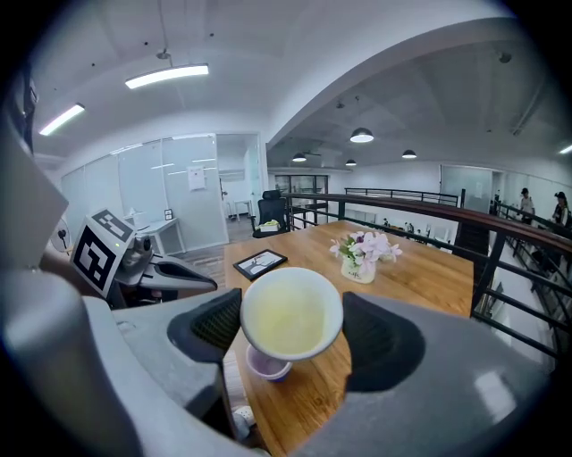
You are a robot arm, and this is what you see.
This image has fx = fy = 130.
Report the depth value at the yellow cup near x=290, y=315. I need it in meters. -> I'd say 0.085 m.
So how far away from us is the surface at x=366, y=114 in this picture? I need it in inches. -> Its depth is about 120.4 in.
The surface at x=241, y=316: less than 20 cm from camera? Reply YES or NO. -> YES
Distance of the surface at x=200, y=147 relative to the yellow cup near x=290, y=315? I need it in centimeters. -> I'd say 326.6 cm.
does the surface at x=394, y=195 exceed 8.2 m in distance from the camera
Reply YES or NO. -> NO
